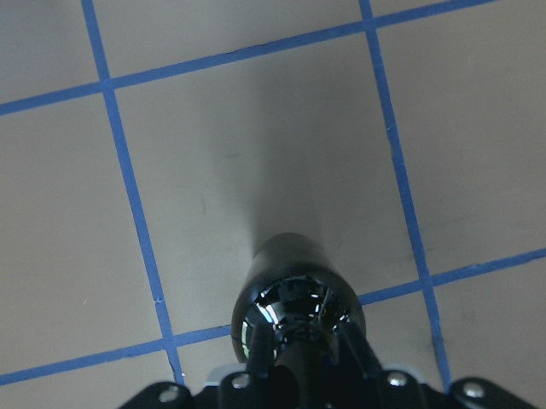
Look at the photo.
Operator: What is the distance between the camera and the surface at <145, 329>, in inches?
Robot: 14.2 inches
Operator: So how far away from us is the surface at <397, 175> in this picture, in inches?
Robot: 14.2 inches
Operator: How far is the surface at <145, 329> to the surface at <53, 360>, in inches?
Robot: 3.5 inches
